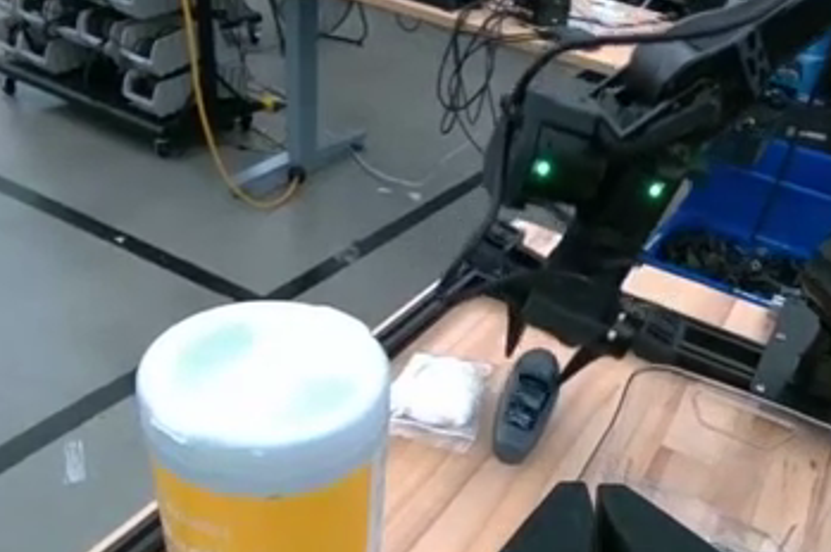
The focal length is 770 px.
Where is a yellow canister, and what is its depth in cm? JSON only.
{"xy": [263, 374], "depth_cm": 33.1}
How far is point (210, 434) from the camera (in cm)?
30.1
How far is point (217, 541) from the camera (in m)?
0.33
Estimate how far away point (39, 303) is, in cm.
205.2
